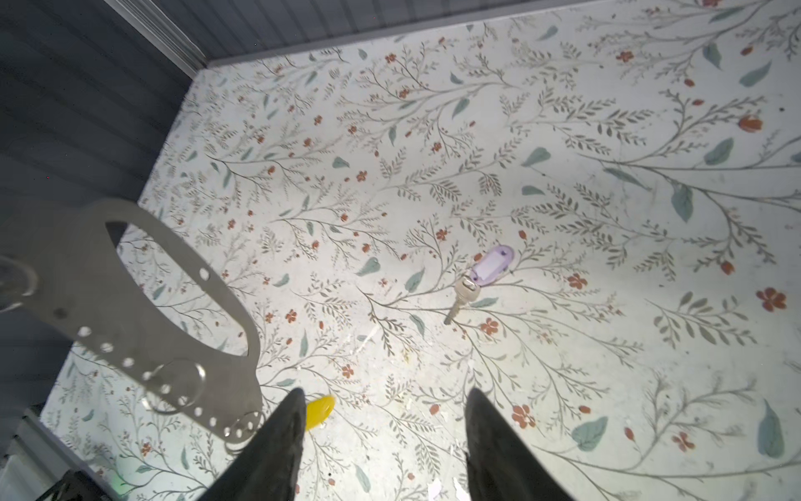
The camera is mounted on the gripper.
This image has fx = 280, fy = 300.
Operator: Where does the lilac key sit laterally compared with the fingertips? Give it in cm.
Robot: right 11.2 cm
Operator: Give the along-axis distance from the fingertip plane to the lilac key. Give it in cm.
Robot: about 19.4 cm
